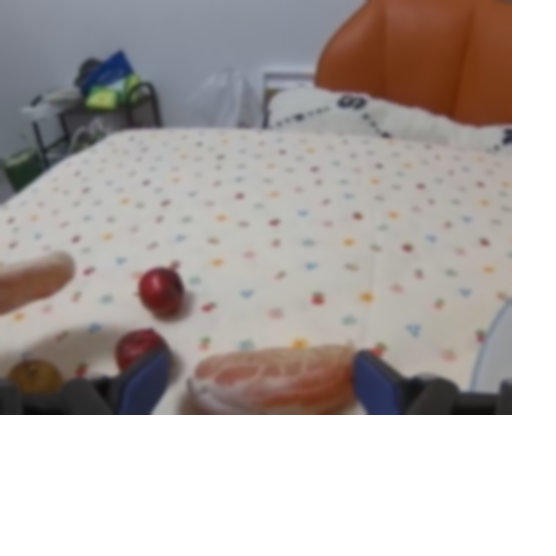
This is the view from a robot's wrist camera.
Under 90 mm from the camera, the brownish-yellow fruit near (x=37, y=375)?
No
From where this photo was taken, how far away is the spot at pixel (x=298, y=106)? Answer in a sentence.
The spot at pixel (x=298, y=106) is at a depth of 696 mm.
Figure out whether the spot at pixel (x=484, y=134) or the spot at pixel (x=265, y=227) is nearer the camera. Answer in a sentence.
Of the spot at pixel (x=265, y=227) and the spot at pixel (x=484, y=134), the shallower in depth is the spot at pixel (x=265, y=227).
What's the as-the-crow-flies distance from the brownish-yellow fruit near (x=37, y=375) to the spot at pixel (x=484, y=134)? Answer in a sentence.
The 3D distance between the brownish-yellow fruit near (x=37, y=375) and the spot at pixel (x=484, y=134) comes to 610 mm.
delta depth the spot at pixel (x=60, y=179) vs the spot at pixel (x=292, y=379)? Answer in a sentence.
The camera's distance to the spot at pixel (x=60, y=179) is greater than its distance to the spot at pixel (x=292, y=379) by 230 mm.
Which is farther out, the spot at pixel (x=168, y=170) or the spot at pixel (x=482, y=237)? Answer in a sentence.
Seen from the camera, of the spot at pixel (x=168, y=170) and the spot at pixel (x=482, y=237) the further one is the spot at pixel (x=168, y=170).
